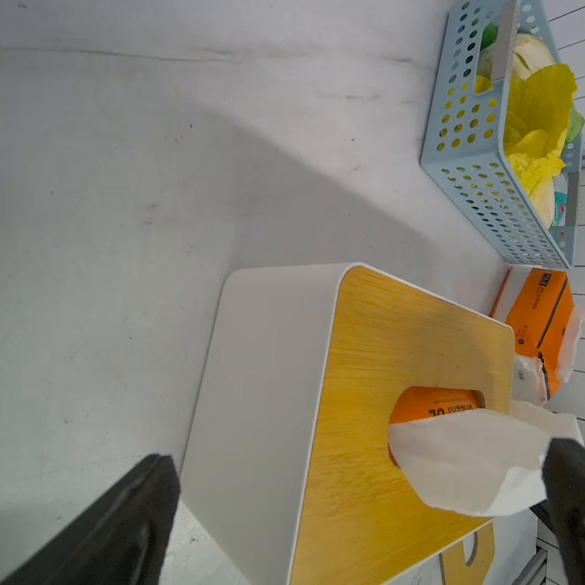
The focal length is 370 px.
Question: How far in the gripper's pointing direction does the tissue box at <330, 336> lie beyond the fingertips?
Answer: I'd say 2.2in.

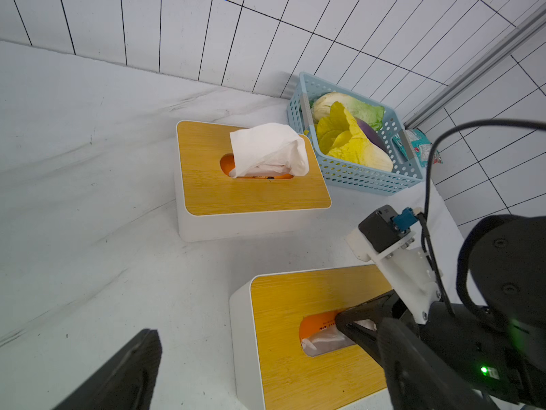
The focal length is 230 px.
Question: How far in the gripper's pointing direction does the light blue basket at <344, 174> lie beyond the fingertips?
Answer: I'd say 14.5in.

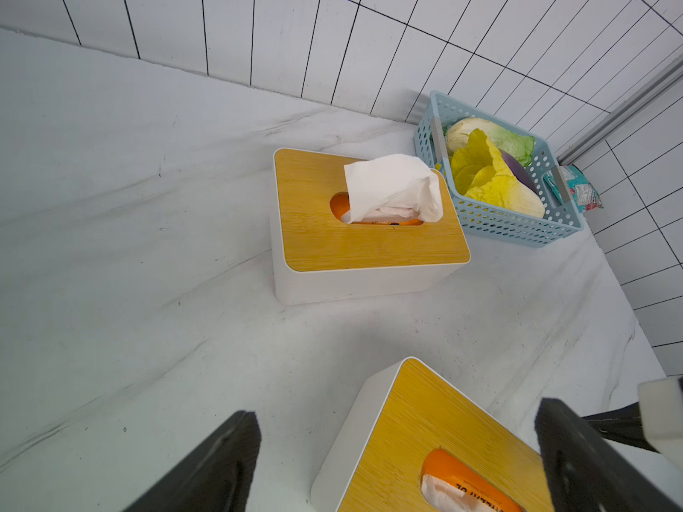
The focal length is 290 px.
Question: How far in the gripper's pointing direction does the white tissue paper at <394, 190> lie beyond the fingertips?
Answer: I'd say 7.7in.

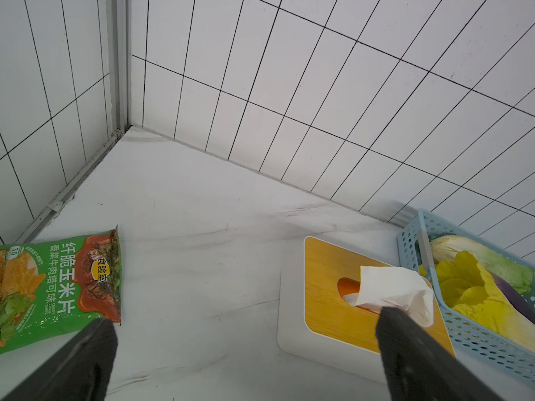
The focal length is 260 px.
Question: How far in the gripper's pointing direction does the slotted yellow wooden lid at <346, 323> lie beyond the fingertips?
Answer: I'd say 5.9in.

